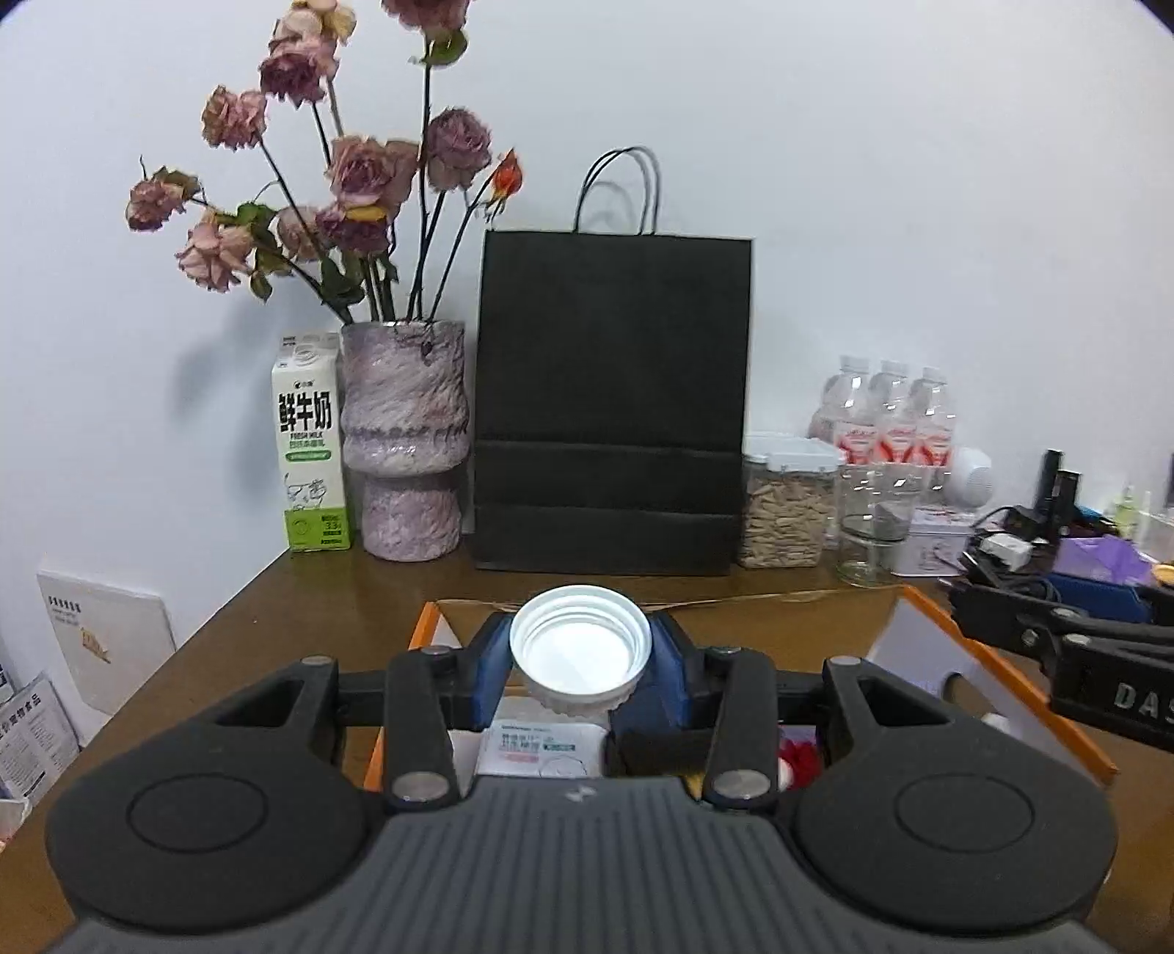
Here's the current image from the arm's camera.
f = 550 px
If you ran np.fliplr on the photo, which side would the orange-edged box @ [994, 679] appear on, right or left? left
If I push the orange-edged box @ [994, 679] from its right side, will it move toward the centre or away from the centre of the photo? toward the centre
